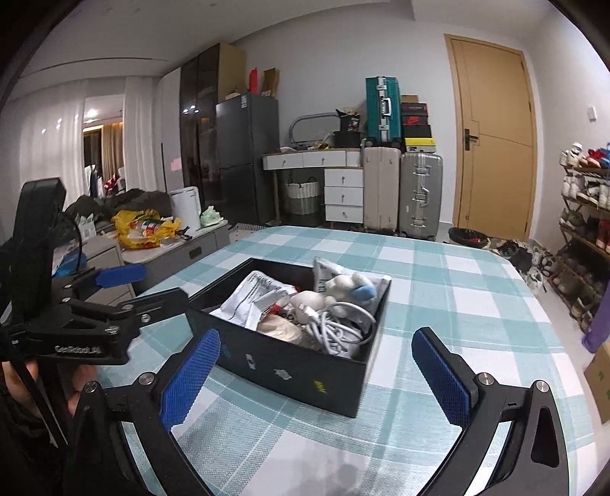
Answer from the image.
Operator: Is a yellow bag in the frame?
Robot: Yes
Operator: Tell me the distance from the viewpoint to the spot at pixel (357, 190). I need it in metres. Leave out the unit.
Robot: 1.895
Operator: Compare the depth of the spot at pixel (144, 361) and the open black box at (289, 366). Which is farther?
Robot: spot at pixel (144, 361)
